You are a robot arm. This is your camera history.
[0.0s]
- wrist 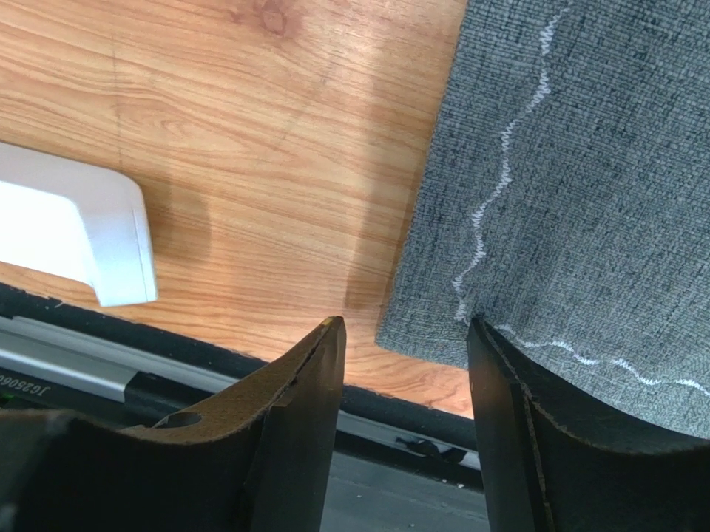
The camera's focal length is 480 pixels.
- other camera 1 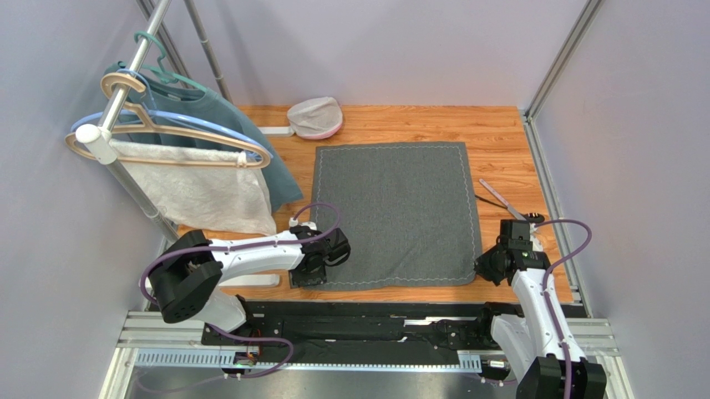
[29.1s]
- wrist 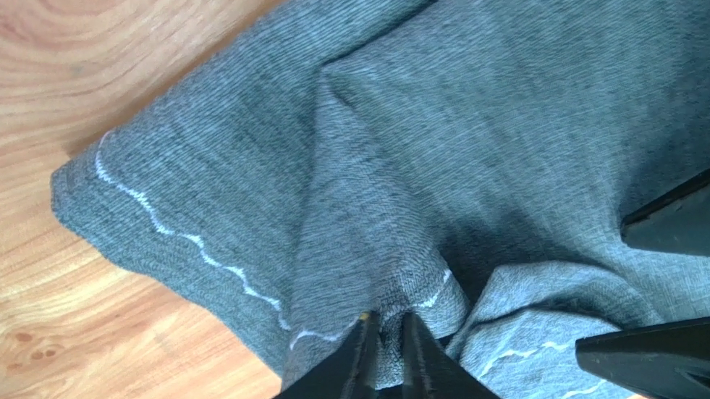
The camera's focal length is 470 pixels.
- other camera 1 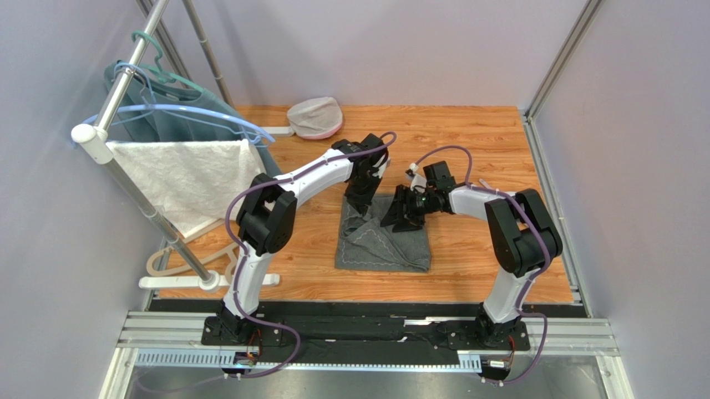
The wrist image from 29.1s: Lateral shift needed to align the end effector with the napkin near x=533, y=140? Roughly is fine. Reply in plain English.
The horizontal offset in the image from the tool tip to the napkin near x=533, y=140 is 5 cm right.
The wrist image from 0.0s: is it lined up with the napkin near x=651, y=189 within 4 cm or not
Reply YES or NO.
NO
